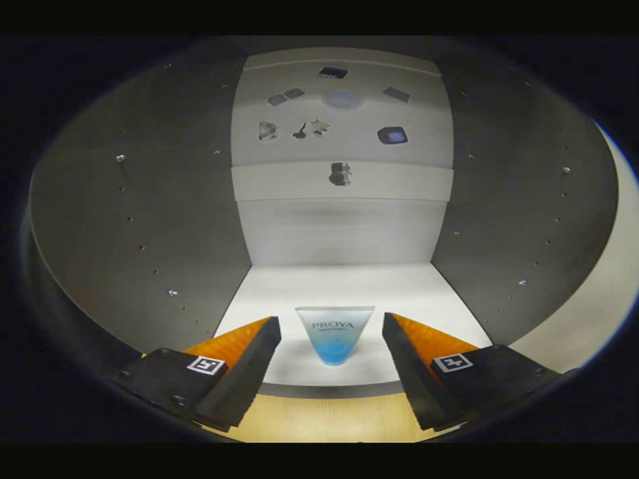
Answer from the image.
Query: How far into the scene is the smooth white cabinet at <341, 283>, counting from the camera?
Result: That's 34.8 centimeters.
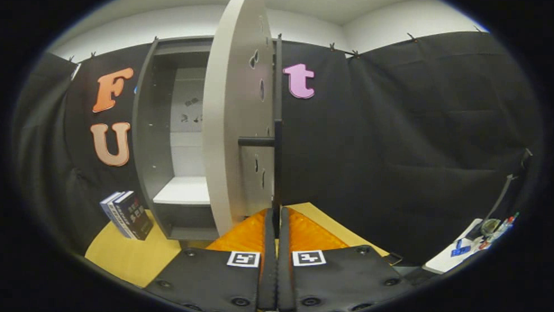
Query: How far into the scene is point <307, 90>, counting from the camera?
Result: That's 107.7 centimeters.
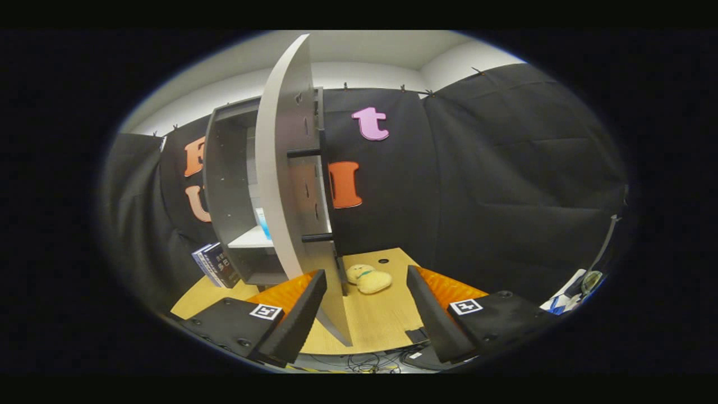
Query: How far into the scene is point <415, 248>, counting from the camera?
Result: That's 119.3 centimeters.
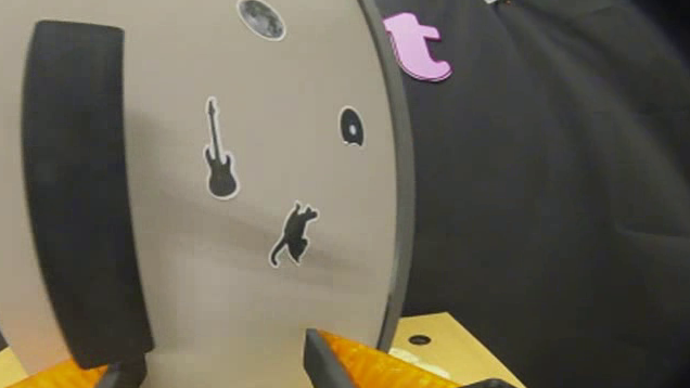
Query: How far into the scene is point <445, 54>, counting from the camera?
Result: That's 98.0 centimeters.
